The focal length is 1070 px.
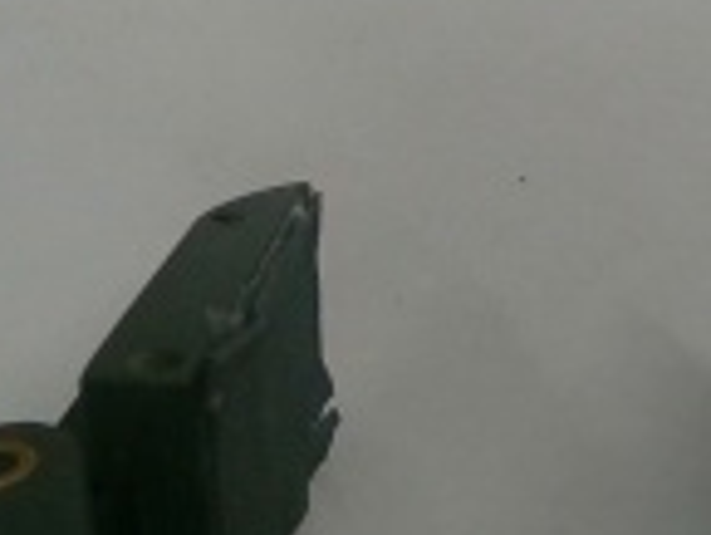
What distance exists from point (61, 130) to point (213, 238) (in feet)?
0.192

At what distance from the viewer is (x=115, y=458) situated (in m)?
0.069

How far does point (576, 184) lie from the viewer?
0.133 metres

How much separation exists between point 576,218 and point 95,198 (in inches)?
2.28

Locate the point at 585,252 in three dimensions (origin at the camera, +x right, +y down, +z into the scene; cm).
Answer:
(2.8, -0.2, 12.7)

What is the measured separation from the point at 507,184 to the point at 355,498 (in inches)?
1.72

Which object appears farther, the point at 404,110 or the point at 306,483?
the point at 404,110

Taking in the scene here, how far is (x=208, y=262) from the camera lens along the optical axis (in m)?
0.082

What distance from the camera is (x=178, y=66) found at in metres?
0.142

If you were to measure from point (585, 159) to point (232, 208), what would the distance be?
0.059 metres

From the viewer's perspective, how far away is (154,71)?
0.466ft

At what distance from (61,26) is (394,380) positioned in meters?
0.067

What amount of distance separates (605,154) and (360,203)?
32mm

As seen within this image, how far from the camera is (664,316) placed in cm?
12.3

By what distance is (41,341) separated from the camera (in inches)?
4.83

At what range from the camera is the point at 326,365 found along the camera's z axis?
11.7 cm

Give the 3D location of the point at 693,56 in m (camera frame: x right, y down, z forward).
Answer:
(0.048, -0.030, 0.143)

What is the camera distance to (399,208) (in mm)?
131

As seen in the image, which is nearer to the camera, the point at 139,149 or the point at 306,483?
the point at 306,483

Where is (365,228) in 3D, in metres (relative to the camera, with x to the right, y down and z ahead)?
(0.002, -0.005, 0.130)
